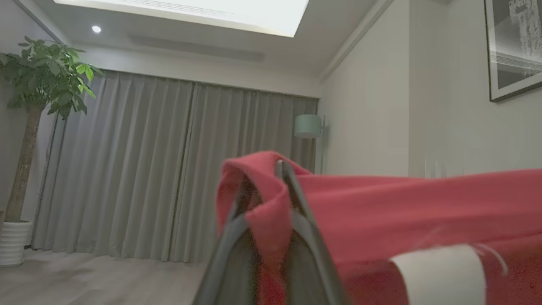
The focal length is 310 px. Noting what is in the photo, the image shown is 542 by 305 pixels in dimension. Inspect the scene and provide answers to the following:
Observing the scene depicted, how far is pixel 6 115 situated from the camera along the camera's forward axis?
98.52 inches

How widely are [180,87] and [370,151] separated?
2.318m

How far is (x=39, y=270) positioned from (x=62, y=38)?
232.2cm

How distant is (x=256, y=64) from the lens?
3.591 metres

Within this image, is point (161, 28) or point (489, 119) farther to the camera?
point (161, 28)

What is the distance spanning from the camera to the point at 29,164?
264.3cm

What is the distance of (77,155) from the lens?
326.4cm

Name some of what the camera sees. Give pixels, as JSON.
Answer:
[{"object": "red garment", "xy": [461, 208]}]

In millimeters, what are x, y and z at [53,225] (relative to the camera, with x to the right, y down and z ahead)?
(-2271, 760, 3136)

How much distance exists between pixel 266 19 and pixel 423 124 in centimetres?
178.2

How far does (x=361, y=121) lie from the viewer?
248.0cm

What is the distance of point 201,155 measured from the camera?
3473mm

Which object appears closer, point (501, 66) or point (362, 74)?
point (501, 66)

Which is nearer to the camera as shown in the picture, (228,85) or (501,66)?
(501,66)

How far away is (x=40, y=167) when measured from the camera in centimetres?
306.0

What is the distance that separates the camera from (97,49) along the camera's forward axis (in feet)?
11.077

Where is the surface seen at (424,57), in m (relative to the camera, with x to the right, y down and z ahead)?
(0.950, -0.588, 1.892)

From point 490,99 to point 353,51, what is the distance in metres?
1.505
